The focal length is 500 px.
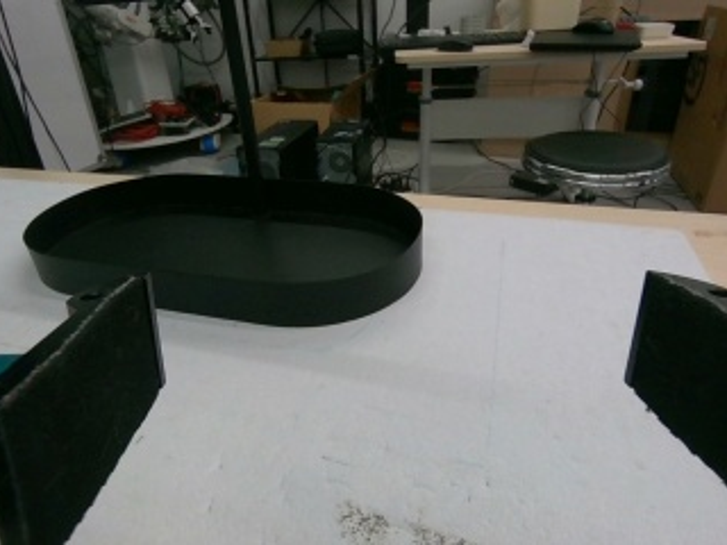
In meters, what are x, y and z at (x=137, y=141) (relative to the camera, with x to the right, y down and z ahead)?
(-1.213, -0.700, 2.583)

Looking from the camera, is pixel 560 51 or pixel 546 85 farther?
pixel 546 85

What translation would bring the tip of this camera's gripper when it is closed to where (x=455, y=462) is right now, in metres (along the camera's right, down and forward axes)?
(0.034, 0.072, 0.093)

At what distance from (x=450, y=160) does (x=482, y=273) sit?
92.09 inches

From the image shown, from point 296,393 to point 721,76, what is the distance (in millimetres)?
2277

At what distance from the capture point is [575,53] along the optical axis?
1.626 meters

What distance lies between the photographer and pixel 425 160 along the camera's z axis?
77.10 inches

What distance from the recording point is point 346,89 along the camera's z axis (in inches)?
105.74

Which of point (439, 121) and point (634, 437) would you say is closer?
point (634, 437)

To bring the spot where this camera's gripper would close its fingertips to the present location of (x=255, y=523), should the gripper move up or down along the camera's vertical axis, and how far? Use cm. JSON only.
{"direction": "down", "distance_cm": 8.7}

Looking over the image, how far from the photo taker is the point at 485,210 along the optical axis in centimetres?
45.3

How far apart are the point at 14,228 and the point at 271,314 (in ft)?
0.990

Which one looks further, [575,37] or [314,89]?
[314,89]

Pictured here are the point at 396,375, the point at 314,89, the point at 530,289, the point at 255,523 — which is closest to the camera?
the point at 255,523

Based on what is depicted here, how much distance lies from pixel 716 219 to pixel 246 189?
380 mm

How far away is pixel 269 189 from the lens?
415 millimetres

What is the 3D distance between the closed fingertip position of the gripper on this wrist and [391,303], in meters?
0.194

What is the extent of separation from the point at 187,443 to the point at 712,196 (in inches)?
88.36

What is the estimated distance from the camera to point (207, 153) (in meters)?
2.837

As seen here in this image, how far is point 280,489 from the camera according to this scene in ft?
0.639

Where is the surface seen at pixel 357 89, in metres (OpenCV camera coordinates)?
(-0.036, -1.058, 2.855)

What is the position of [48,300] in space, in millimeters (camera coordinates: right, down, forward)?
(-211, 19, 319)

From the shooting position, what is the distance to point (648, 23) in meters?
1.794

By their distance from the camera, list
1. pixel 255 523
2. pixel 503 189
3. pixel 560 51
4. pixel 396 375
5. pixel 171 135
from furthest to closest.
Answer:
pixel 171 135, pixel 503 189, pixel 560 51, pixel 396 375, pixel 255 523

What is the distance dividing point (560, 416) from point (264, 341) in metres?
0.155

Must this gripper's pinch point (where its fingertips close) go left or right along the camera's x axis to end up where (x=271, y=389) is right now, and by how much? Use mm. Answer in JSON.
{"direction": "left", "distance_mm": 49}

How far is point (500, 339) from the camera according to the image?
0.898 ft
